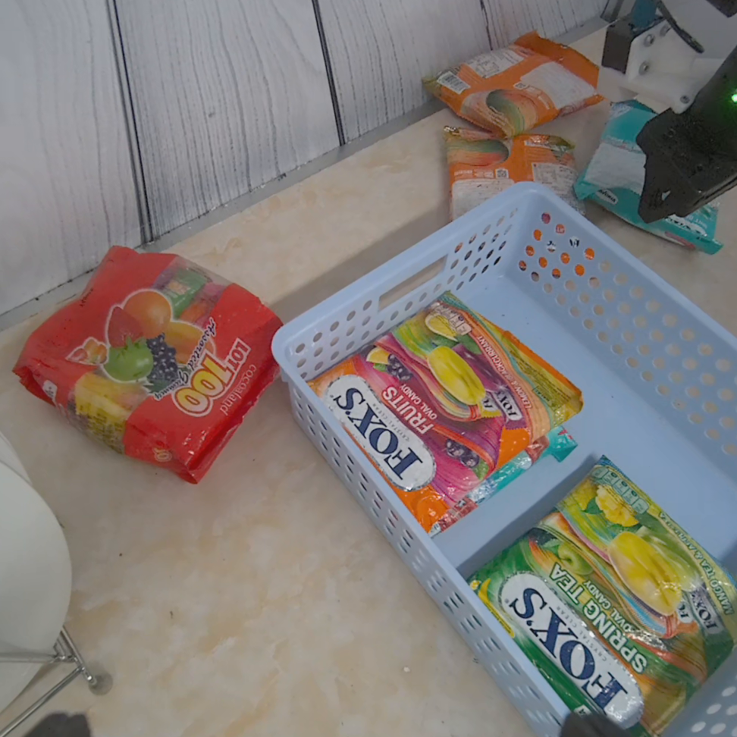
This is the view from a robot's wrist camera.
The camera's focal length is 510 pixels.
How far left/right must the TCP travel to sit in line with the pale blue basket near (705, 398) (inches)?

right 10.9 in

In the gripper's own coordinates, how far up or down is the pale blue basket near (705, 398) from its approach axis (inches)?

down 2.0 in

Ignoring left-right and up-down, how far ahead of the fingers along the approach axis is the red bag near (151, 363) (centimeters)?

around 27.7 cm

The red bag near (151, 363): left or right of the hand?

left

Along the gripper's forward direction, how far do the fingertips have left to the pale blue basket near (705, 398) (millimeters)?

around 264 mm

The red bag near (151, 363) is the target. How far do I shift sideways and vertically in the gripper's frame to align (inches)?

left 4.3 in; down 1.2 in

